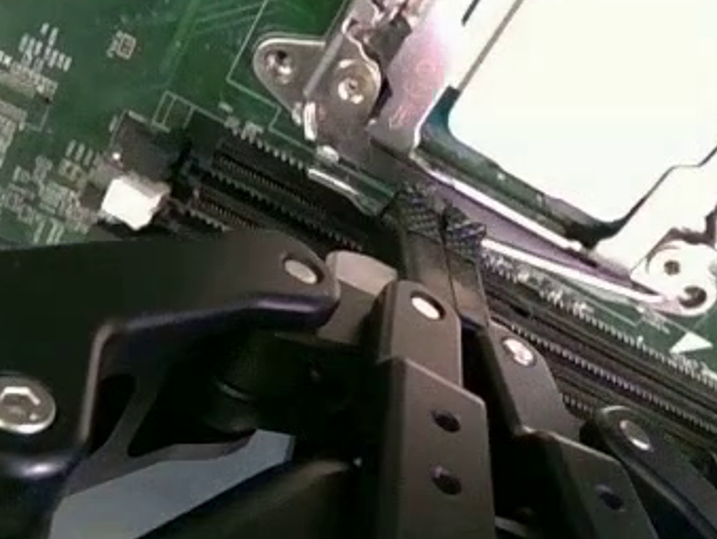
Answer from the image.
Determine whether the spot at (231,284) is positioned at a distance of less than 0.041m from the camera. No.
Determine whether the spot at (364,7) is positioned at a distance of less than 0.24m from the camera. Yes.
Determine whether the spot at (125,343) is positioned at a distance of less than 0.04m from the camera. No.
